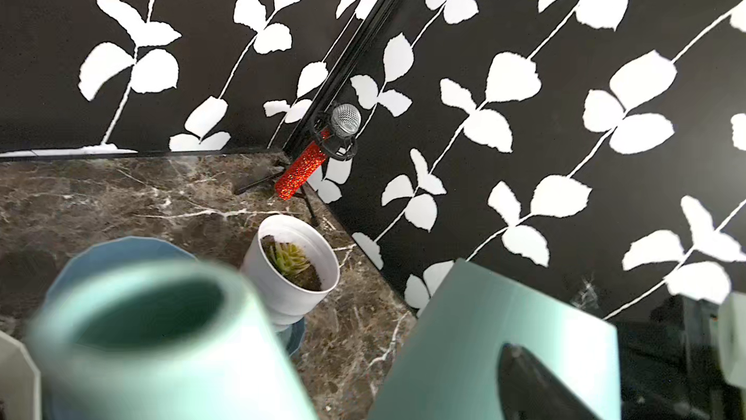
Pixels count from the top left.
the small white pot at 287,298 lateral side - left
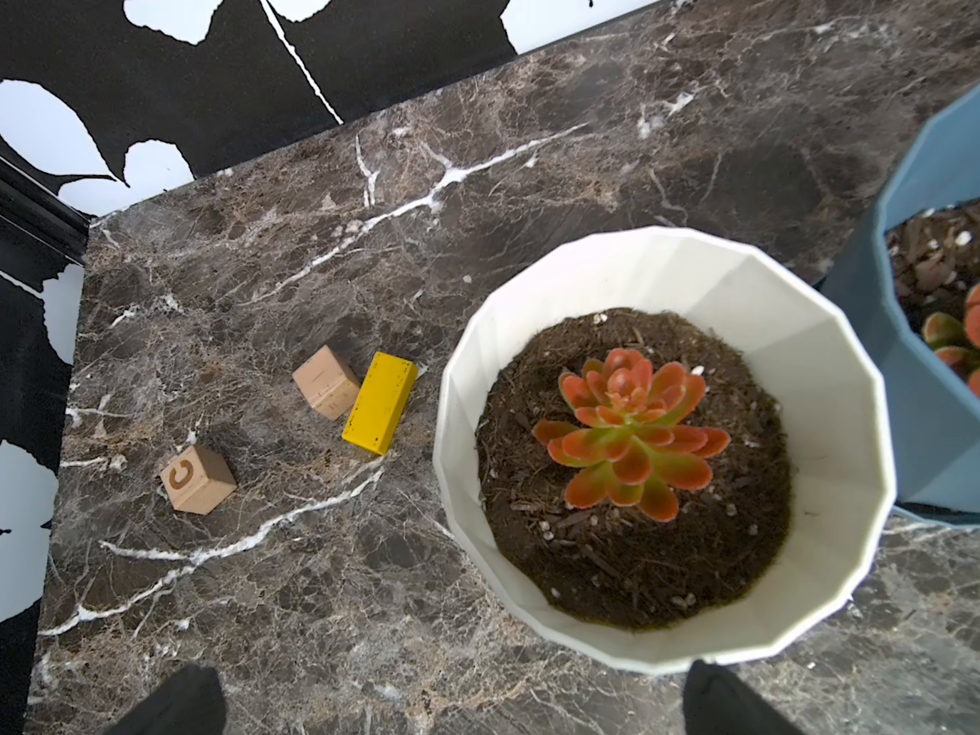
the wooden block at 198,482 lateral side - left
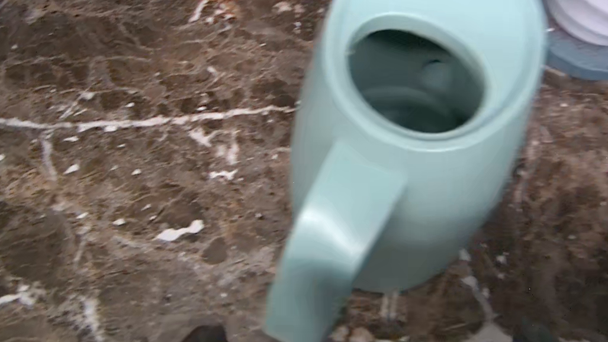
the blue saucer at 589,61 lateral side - right
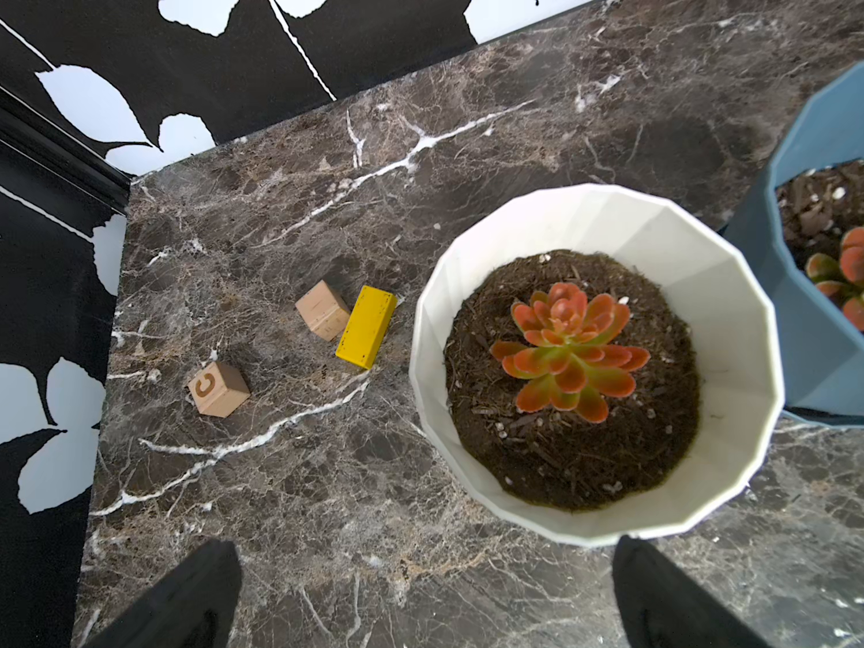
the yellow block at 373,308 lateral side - left
